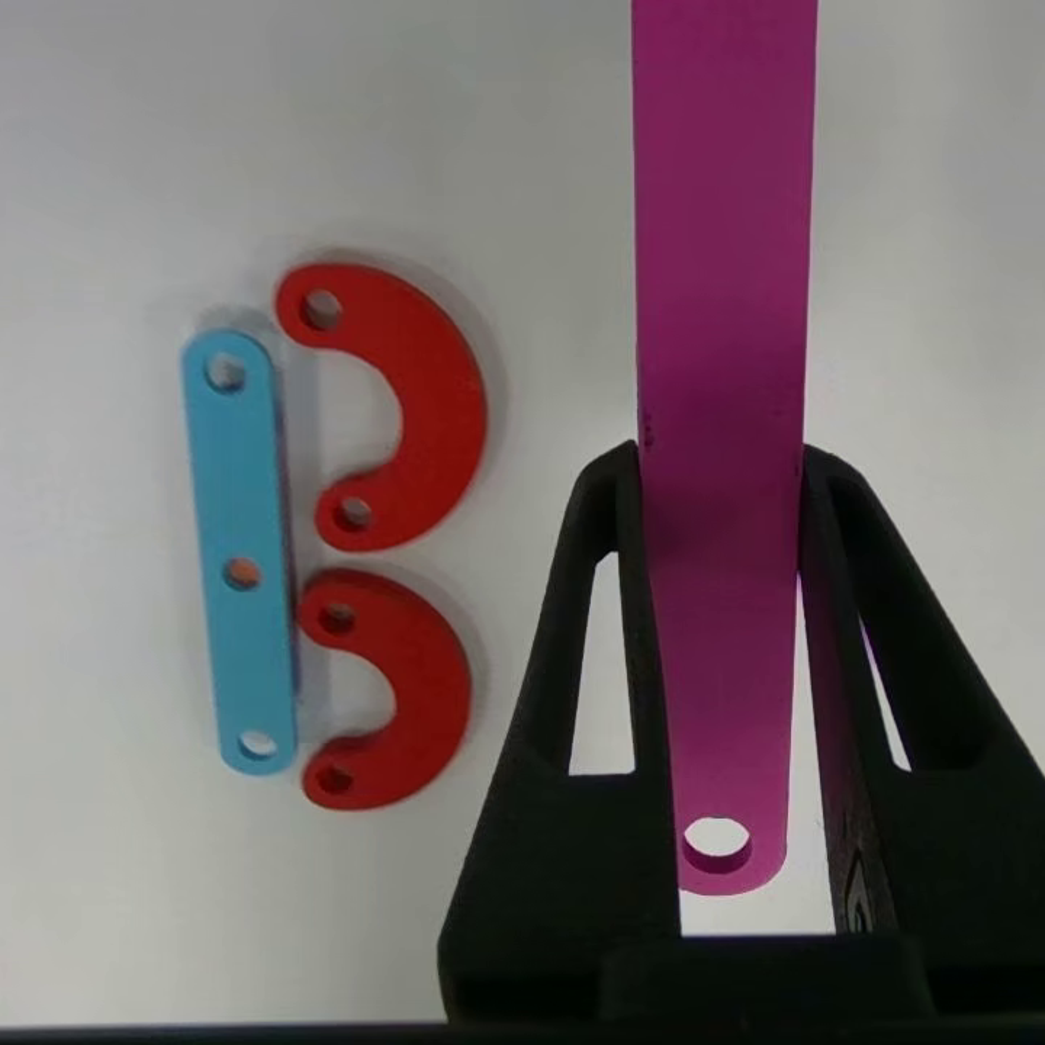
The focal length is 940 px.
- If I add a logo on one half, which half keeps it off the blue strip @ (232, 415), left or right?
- right
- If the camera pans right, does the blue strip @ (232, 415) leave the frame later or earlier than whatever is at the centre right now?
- earlier
